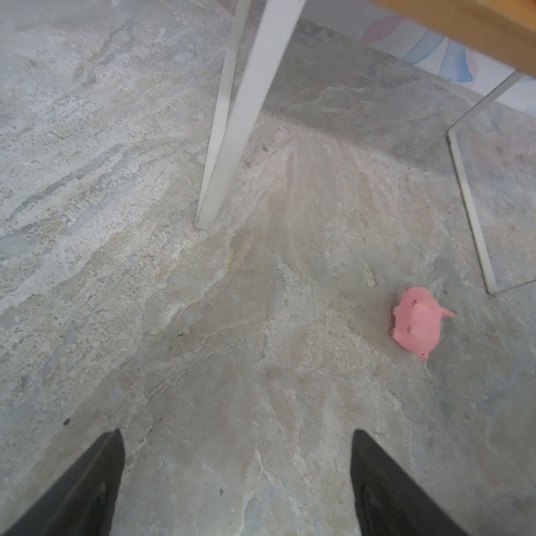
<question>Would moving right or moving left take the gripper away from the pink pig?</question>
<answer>left</answer>
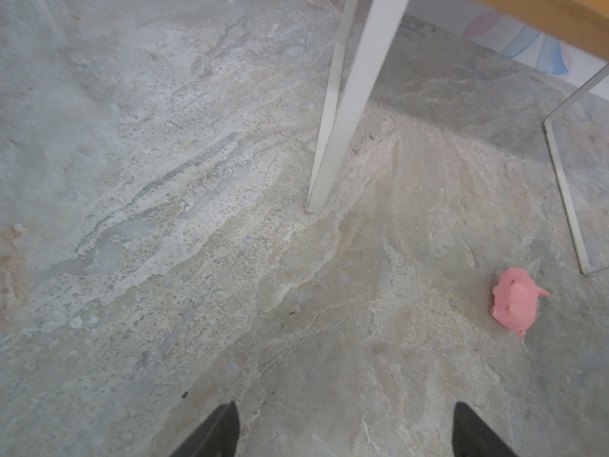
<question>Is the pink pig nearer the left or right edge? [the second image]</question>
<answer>right</answer>
